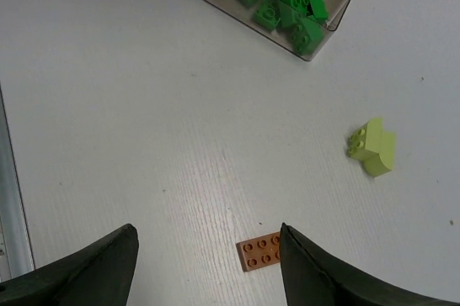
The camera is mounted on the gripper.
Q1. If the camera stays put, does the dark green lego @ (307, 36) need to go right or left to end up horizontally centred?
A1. left

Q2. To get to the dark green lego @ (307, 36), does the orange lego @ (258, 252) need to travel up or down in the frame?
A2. up

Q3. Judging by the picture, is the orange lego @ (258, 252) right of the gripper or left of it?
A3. right

